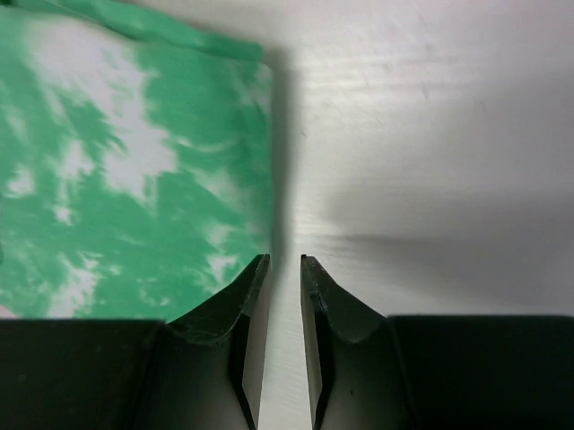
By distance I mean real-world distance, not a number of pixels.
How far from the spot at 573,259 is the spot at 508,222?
0.025 metres.
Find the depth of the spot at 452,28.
0.129 metres.
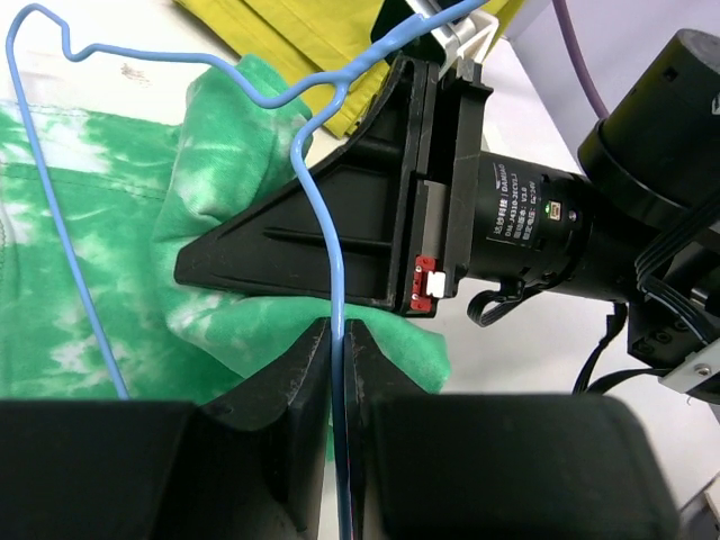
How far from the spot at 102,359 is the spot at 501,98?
0.613 metres.
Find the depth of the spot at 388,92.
0.165 metres.
